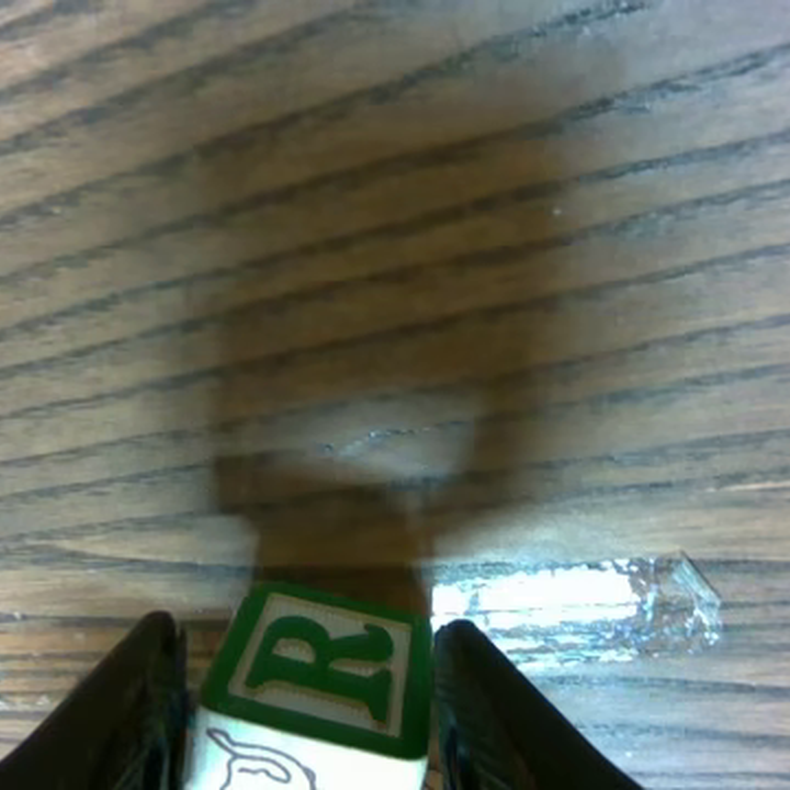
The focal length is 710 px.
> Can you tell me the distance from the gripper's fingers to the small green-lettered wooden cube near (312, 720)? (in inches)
0.6 inches.
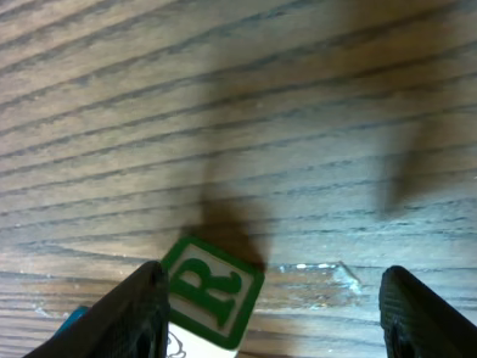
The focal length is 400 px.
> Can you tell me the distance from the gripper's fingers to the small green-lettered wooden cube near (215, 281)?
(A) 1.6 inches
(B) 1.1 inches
B
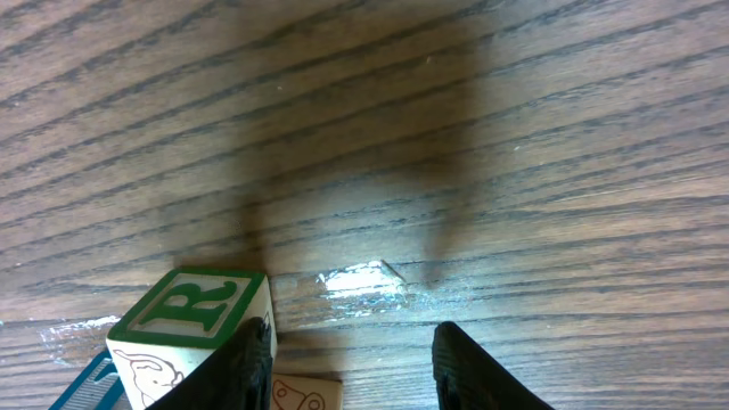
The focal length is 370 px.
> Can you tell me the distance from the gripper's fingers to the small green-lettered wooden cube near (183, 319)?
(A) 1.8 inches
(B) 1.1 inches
A
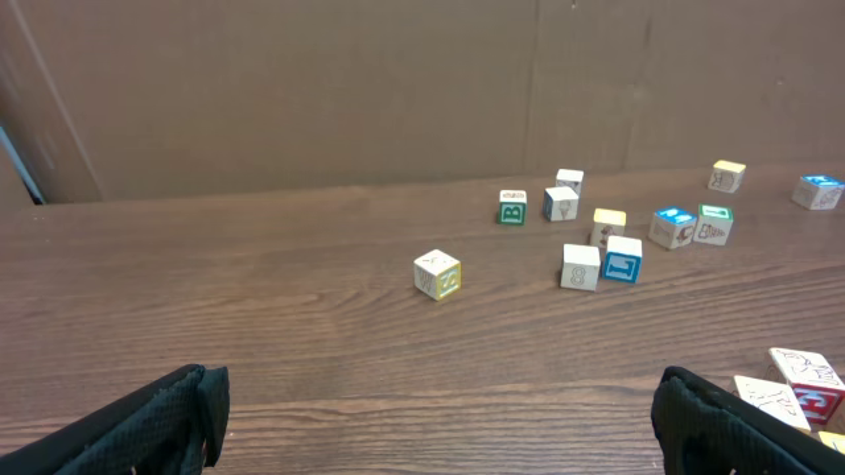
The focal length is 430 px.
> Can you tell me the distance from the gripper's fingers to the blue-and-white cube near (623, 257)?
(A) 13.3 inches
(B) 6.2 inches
A
